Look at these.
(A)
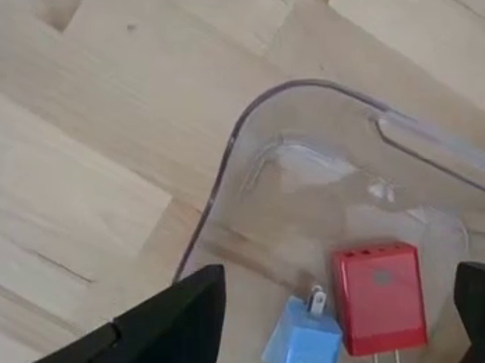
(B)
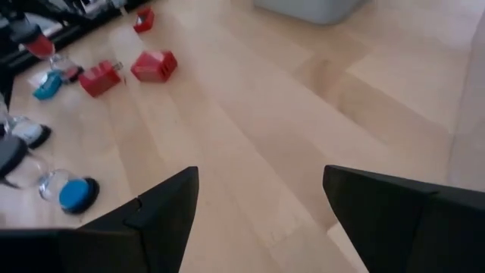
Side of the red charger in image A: right.
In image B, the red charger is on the left.
